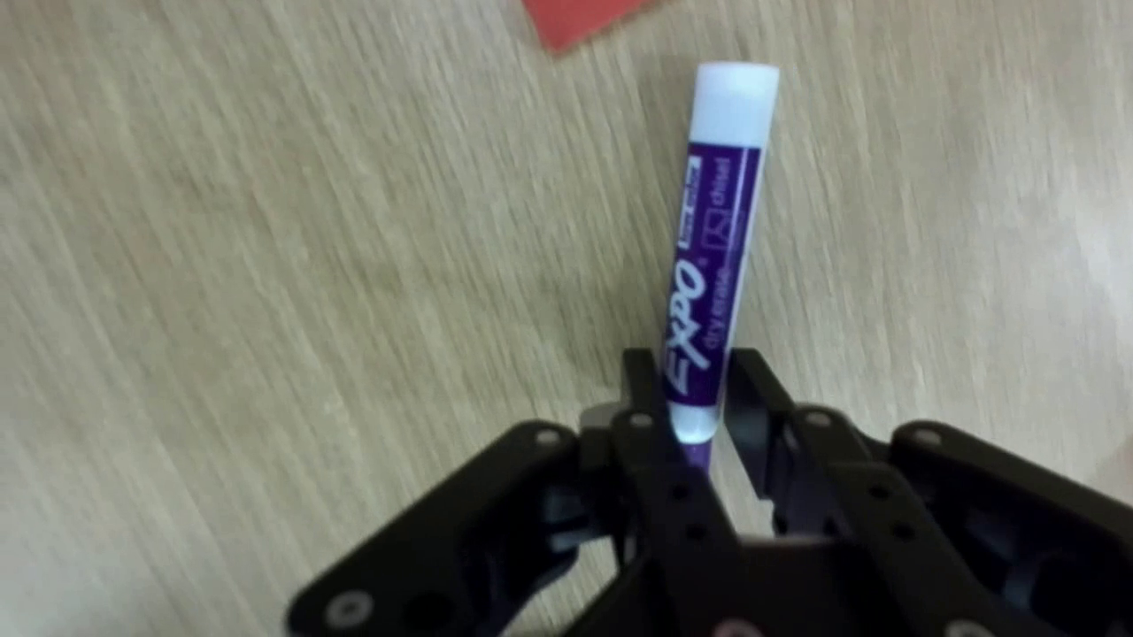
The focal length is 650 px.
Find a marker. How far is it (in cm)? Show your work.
Pixel: (737, 85)
Opposite edges: (674, 259), (743, 268)
Apparent size = √((743 - 674)² + (268 - 259)²) = 70 px
Actual size ≈ 1.6 cm
Distance from the camera = focal length · actual size / apparent size = 650 · 1.6 / 70 = 14.9 cm
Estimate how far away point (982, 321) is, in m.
0.17
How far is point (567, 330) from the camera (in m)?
0.17
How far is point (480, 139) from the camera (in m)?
0.16
